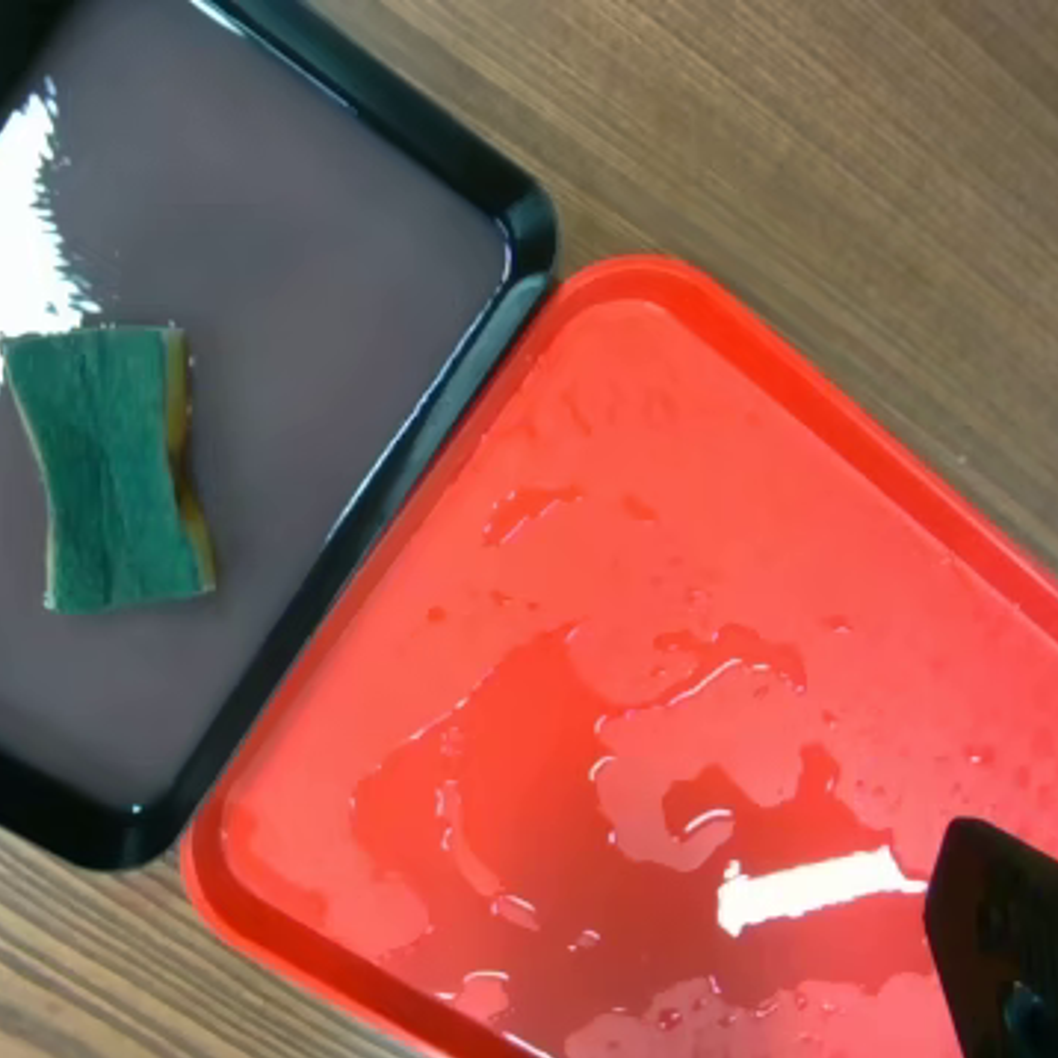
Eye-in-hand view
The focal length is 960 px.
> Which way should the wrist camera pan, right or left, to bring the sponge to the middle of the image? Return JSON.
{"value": "left"}
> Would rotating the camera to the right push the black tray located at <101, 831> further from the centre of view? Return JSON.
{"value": "yes"}
